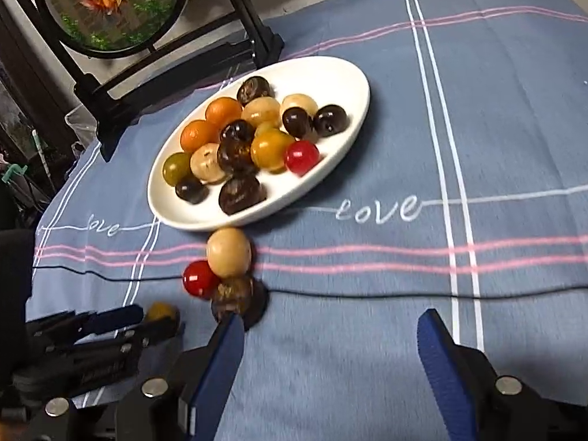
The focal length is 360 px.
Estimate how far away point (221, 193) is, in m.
0.303
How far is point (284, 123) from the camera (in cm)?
31.3
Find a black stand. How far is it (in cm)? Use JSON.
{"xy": [261, 46], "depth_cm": 45.3}
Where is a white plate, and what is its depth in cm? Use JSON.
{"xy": [332, 80], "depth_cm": 36.4}
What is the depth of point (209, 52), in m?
0.481
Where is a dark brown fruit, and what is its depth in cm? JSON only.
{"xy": [242, 192], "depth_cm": 29.2}
